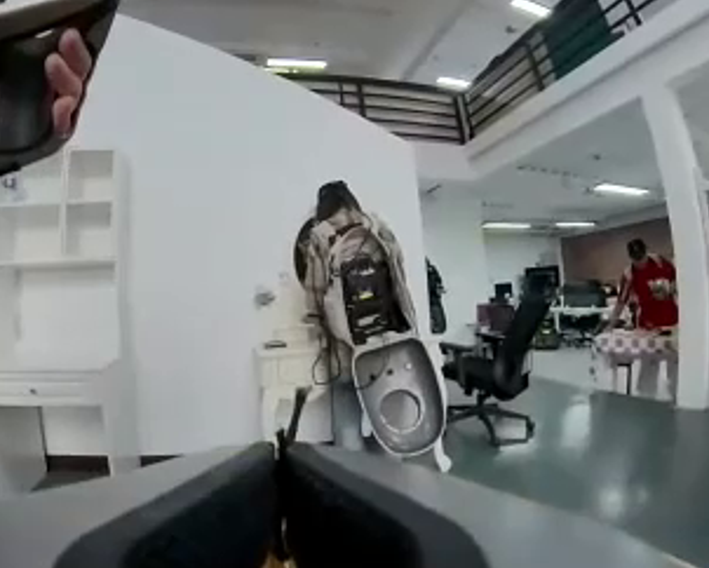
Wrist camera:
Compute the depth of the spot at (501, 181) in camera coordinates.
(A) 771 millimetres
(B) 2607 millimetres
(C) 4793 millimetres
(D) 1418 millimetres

C

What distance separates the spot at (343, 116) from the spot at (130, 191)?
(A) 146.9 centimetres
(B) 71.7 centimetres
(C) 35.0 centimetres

A

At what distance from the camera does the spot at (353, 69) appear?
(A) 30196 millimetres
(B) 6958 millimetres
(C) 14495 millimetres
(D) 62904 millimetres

B

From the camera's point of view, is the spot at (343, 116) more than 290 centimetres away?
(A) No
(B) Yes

A

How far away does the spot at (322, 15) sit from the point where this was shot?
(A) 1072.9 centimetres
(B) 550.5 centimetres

B

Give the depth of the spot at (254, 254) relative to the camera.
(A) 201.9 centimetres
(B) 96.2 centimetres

A

